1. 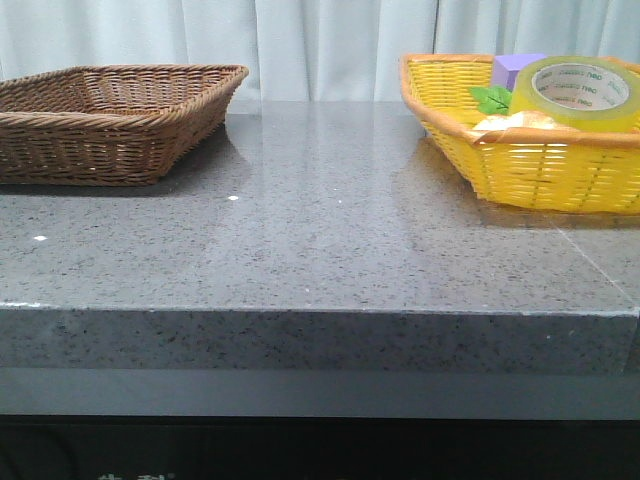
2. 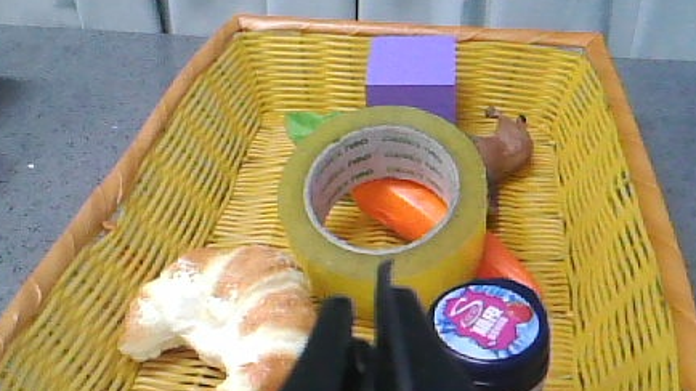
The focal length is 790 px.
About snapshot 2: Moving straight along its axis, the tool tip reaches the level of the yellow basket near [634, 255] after twenty-five centimetres.
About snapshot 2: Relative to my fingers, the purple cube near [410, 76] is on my right.
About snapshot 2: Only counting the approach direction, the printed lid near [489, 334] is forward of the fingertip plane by sixteen centimetres.
